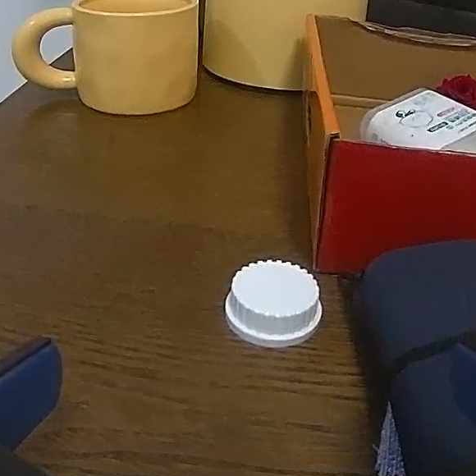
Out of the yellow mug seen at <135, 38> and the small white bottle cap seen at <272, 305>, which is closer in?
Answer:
The small white bottle cap
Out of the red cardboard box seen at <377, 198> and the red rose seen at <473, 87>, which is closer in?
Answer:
The red cardboard box
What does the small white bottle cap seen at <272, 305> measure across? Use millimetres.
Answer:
About 40 millimetres
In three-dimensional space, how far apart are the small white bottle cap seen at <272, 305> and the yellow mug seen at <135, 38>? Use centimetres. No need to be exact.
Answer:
About 24 centimetres
